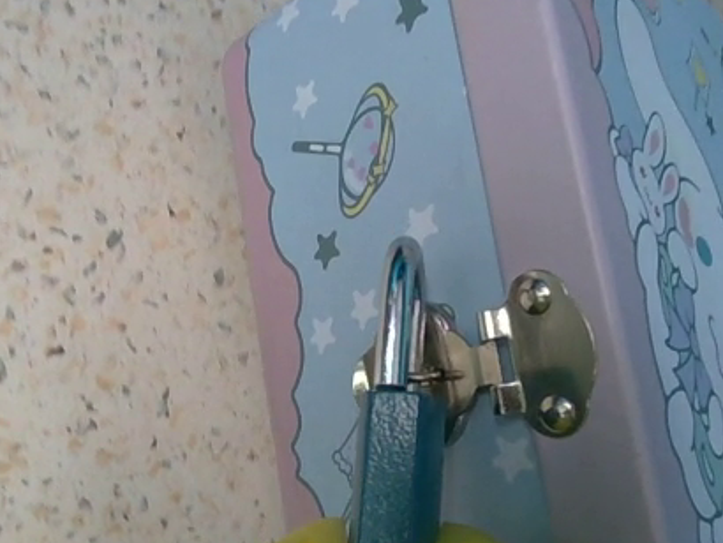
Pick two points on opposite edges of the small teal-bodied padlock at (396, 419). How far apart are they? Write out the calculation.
Actual size: about 1.0 cm
Edges: (360, 416), (442, 425)
Size in pixels = sqrt((442 - 360)^2 + (425 - 416)^2) = 82 px
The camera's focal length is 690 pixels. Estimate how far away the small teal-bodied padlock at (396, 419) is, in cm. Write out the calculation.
Distance from the camera = focal length * actual size / size in pixels = 690 * 1.0 / 82 = 8.4 cm
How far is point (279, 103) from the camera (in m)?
0.138
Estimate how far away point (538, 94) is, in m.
0.099
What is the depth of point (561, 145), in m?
0.097
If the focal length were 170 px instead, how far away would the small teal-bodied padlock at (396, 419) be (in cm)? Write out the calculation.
Distance from the camera = focal length * actual size / size in pixels = 170 * 1.0 / 82 = 2.1 cm
